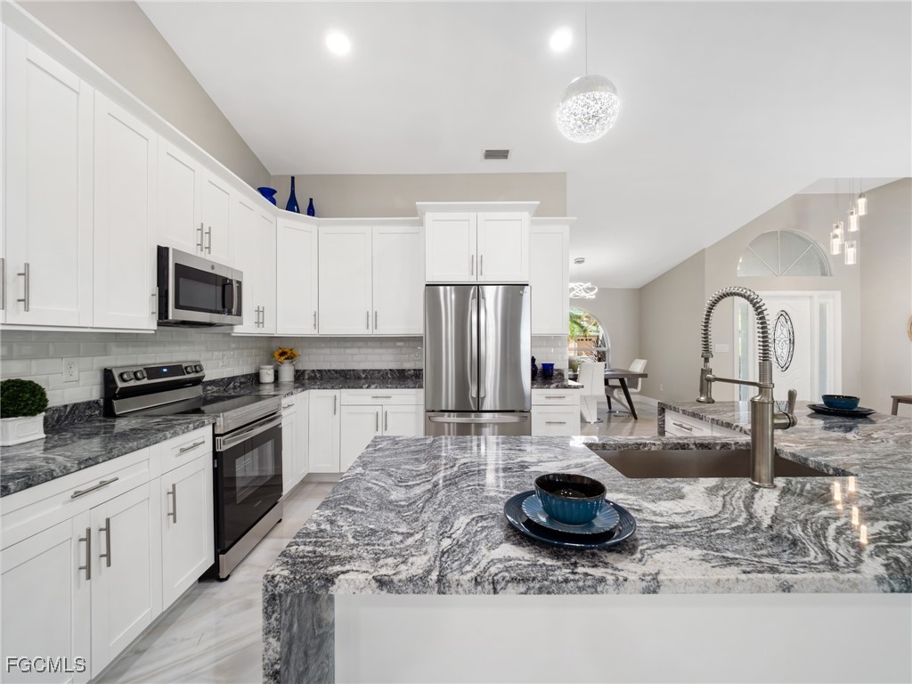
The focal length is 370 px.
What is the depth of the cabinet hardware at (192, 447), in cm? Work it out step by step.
Edge pixels: (179, 451), (205, 441)
Actual span ~ 14.0 cm
Apparent span = sqrt((205 - 179)**2 + (451 - 441)**2) = 28 px
Depth = focal length * actual span / apparent span = 370 * 14.0 / 28 = 185.0 cm
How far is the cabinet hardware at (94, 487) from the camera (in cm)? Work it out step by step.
Edge pixels: (70, 496), (118, 477)
Actual span ~ 18.8 cm
Apparent span = sqrt((118 - 70)**2 + (496 - 477)**2) = 52 px
Depth = focal length * actual span / apparent span = 370 * 18.8 / 52 = 133.8 cm
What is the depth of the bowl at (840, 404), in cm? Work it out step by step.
Edge pixels: (822, 401), (858, 404)
Actual span ~ 21.9 cm
Apparent span = sqrt((858 - 822)**2 + (404 - 401)**2) = 36 px
Depth = focal length * actual span / apparent span = 370 * 21.9 / 36 = 225.1 cm
